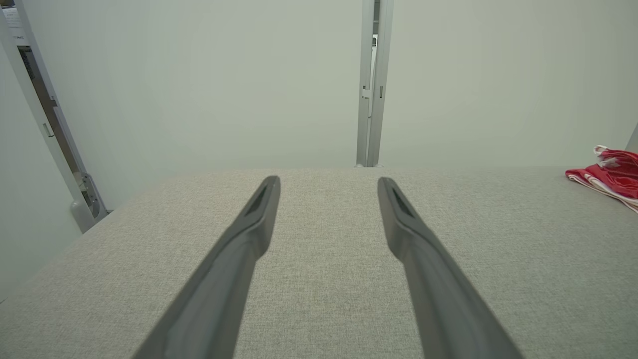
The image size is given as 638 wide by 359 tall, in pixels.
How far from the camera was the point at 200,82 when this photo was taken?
744 mm

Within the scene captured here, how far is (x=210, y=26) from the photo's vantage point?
0.678 m

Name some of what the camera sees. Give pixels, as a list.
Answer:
- garment (611, 174)

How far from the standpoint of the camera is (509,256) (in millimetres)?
278

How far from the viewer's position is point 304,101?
77.3cm

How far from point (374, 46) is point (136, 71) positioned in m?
0.728

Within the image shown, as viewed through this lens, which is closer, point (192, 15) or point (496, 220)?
point (496, 220)

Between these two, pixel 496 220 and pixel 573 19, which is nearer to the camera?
pixel 496 220

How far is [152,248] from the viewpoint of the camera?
314 mm

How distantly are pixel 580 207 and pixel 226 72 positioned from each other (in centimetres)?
86.4

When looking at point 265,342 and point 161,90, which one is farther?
point 161,90

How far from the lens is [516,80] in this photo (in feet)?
2.426

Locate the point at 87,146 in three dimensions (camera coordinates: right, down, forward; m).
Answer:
(-0.817, -0.085, 0.830)

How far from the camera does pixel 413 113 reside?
786mm

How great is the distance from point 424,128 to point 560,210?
1.624ft

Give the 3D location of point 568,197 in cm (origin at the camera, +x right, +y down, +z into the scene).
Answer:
(42.6, 4.6, 39.2)

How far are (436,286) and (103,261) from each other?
39.4 centimetres

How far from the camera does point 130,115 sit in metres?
0.786
